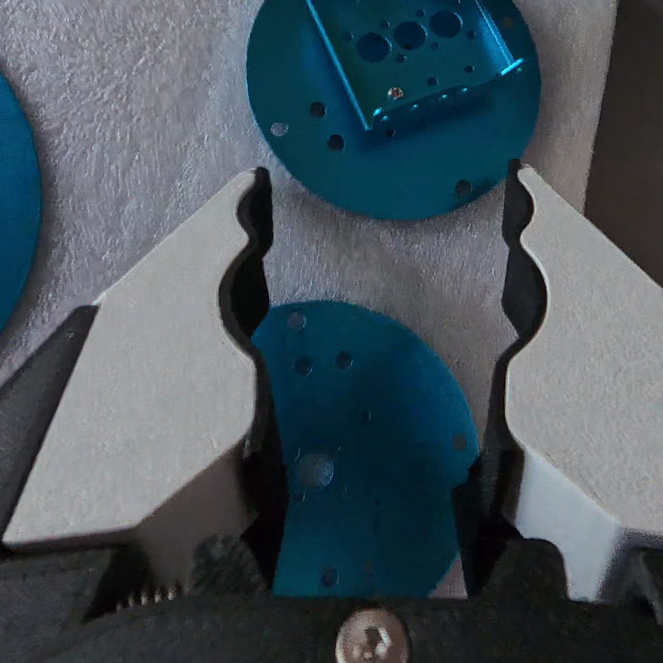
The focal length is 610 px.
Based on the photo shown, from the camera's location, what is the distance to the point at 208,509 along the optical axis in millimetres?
75

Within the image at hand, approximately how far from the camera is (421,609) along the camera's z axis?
57 mm

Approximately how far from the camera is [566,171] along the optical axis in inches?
6.19

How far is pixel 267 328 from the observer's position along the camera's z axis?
0.502ft

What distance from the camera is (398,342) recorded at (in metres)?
0.154

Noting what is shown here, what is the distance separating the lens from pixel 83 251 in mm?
153

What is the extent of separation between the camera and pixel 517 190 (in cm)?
11.5

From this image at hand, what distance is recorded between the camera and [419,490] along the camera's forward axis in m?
0.155
